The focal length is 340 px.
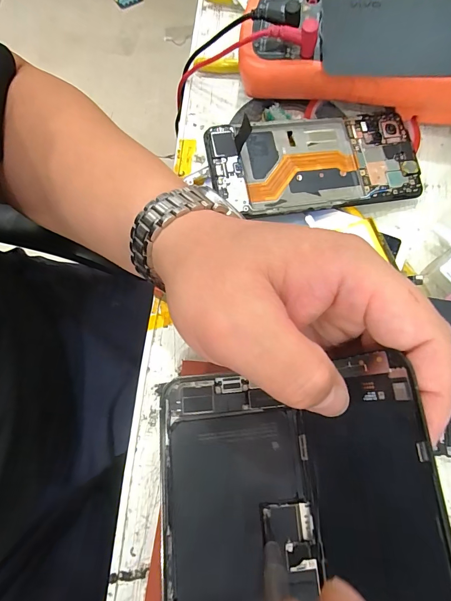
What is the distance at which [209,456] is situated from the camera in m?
0.179

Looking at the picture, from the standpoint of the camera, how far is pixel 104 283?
1.412ft

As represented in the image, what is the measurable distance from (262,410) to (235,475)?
3.4 centimetres

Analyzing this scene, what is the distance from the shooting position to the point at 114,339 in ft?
1.292

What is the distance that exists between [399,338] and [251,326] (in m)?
0.054

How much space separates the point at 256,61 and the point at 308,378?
9.28 inches

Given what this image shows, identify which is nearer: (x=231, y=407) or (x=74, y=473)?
(x=231, y=407)

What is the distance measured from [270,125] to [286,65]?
1.67 inches

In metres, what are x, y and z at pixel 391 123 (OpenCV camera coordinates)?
(0.126, -0.134, 0.249)

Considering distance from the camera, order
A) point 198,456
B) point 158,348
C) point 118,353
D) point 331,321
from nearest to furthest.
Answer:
1. point 331,321
2. point 198,456
3. point 158,348
4. point 118,353

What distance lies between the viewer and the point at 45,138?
23.3 centimetres

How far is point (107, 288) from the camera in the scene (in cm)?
42.2

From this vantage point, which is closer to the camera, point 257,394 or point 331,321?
point 331,321

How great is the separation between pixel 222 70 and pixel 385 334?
274mm

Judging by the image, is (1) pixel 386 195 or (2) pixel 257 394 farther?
(1) pixel 386 195

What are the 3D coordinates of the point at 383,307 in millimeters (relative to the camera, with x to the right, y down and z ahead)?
(56, 2, 119)

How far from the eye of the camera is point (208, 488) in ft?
0.574

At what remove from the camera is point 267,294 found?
0.408 feet

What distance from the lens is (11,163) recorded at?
0.256 meters

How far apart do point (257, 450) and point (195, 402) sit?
0.041 m

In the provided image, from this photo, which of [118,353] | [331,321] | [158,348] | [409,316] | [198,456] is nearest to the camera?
[409,316]

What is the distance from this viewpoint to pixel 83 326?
39.0cm

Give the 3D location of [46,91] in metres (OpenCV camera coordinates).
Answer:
(-0.133, -0.156, 0.258)
